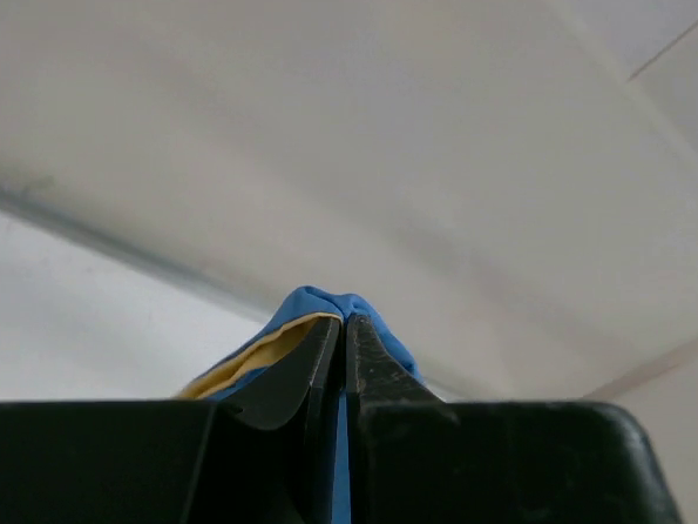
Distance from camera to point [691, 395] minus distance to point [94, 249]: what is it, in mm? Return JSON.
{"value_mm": 179}
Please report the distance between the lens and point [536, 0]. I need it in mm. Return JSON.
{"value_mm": 432}
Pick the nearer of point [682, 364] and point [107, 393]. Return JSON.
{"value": "point [107, 393]"}
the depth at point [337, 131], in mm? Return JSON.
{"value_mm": 534}
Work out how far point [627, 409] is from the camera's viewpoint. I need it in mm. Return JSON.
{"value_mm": 882}
